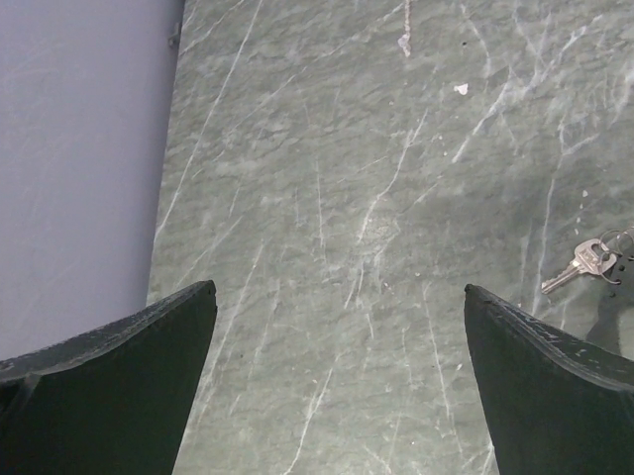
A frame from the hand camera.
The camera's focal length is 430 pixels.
The spot at column 203, row 58 — depth?
About 0.509 m.
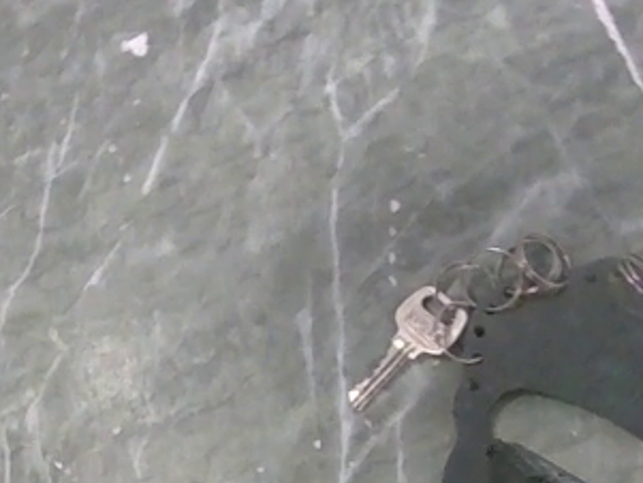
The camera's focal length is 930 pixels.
The spot at column 291, row 343 — depth?
About 0.348 m.
